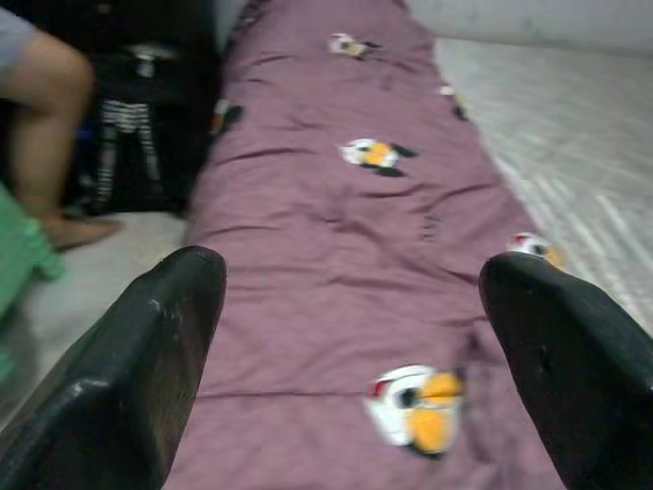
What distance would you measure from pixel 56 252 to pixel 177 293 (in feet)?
3.915

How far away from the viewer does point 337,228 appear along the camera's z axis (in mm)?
584

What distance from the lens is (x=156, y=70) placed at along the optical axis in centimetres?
103.6

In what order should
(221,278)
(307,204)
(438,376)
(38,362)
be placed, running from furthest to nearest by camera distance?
1. (38,362)
2. (307,204)
3. (438,376)
4. (221,278)

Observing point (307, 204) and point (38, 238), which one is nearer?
point (307, 204)

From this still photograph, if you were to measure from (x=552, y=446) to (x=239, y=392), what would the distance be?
367 mm

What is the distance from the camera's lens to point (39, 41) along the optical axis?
0.796 meters

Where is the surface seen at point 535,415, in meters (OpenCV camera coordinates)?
(0.040, 0.033, 0.079)

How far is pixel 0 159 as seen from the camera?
87.6 cm

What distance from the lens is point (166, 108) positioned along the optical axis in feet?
3.382

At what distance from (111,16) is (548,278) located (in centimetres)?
114.8

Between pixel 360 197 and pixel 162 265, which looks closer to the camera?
pixel 162 265

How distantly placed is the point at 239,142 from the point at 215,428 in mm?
512

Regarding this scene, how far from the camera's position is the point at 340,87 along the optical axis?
3.022 ft

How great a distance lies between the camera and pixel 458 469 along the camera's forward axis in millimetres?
314

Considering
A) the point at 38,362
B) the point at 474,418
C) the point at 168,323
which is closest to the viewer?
the point at 168,323

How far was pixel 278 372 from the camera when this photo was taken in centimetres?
41.7

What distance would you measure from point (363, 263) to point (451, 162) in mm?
326

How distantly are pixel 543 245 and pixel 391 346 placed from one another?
31.4 cm

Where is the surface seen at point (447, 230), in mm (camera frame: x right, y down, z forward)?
(169, -20, 598)

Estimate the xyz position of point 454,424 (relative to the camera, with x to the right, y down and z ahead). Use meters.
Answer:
(0.117, 0.169, 0.389)

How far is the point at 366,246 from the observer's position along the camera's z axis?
56.0 centimetres

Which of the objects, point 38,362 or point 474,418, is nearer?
point 474,418
